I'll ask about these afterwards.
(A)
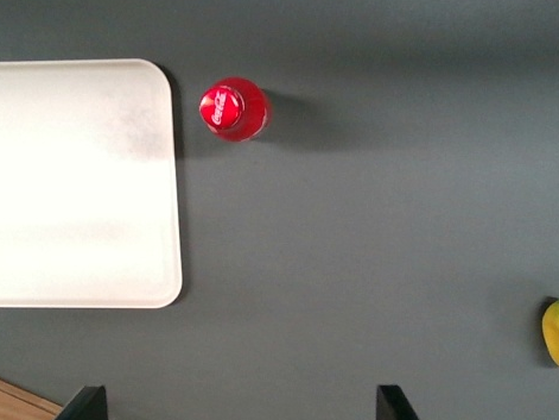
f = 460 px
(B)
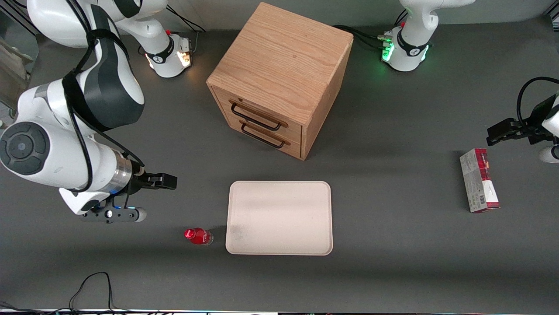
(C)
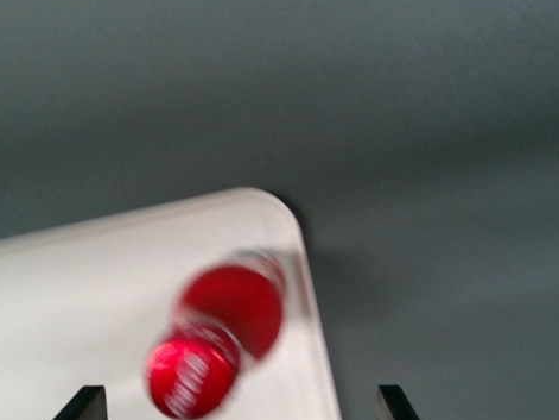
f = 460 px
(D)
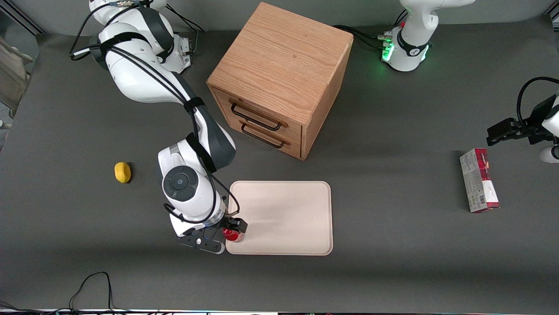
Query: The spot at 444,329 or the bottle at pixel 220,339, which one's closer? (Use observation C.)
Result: the bottle at pixel 220,339
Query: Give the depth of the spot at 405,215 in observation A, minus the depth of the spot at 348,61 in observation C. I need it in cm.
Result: 17.9 cm
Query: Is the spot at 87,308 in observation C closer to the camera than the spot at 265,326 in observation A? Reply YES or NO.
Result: YES
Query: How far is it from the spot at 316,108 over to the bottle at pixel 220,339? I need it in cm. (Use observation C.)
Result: 18.5 cm
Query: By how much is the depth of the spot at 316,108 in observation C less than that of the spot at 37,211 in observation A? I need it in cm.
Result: 17.9 cm
